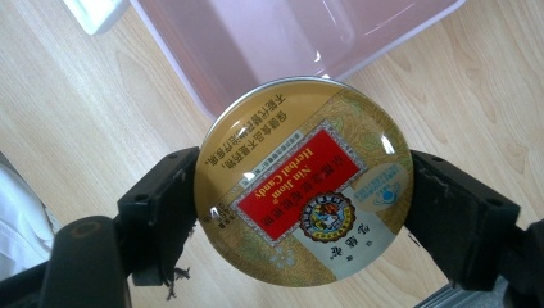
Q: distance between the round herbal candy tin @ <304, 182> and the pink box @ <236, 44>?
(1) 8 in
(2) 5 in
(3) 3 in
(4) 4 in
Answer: (1)
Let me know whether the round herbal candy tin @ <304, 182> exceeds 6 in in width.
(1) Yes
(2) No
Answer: (2)
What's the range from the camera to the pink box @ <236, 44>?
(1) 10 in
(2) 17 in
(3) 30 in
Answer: (1)
